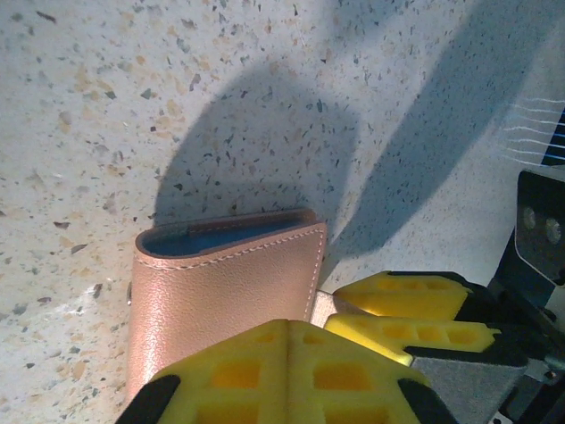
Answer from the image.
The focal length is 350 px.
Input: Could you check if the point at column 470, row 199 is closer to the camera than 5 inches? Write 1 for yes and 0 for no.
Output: 0
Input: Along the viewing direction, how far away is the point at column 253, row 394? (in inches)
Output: 2.3 inches
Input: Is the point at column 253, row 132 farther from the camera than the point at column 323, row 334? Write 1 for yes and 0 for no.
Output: 1
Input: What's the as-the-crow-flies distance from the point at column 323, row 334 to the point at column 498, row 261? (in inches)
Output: 24.2 inches
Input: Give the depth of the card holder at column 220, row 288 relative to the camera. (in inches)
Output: 3.9 inches
